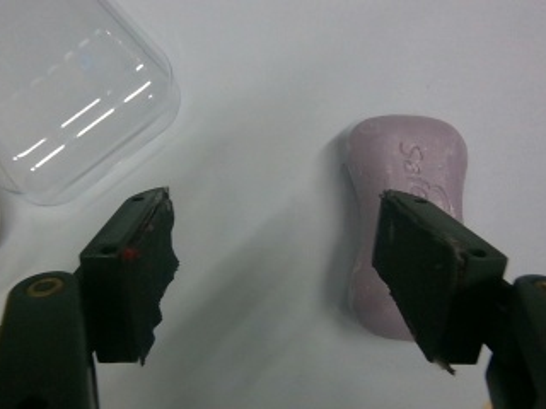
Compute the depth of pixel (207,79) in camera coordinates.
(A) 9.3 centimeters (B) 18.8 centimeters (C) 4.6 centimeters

B

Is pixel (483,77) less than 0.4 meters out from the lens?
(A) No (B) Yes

B

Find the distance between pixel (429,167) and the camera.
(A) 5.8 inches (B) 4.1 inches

A

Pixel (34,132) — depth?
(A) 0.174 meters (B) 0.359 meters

A

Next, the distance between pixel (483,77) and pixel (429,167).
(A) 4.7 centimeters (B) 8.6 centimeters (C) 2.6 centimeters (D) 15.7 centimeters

B

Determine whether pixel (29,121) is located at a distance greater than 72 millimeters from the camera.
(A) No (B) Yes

B

